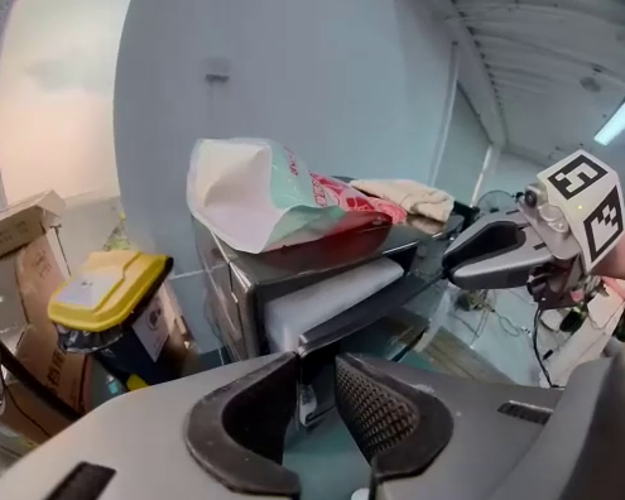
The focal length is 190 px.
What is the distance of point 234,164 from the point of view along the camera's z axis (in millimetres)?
134

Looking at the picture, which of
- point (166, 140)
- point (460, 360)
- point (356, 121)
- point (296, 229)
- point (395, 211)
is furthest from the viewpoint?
point (460, 360)

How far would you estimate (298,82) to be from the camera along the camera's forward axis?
27.46 inches

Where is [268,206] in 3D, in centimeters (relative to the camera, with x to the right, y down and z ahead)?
(-2.8, -2.8, 11.8)

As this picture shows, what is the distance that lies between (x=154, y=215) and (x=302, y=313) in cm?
78.4

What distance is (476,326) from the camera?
1.584m

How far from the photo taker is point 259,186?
4.79 inches

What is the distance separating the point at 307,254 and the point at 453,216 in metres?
0.454

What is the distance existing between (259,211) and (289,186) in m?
0.026

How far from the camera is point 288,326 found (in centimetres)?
12.4

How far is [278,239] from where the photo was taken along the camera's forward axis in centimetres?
14.1

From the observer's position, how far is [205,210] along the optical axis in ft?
0.537

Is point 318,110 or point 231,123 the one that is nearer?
point 231,123

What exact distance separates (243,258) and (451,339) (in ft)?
6.297

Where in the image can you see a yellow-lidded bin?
(104,297)

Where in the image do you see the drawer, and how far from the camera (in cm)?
(325, 294), 14.2 cm

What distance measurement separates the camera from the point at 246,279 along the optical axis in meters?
0.125

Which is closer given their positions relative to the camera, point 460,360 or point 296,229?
point 296,229

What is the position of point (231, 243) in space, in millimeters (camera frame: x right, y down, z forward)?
(-64, -6, 145)
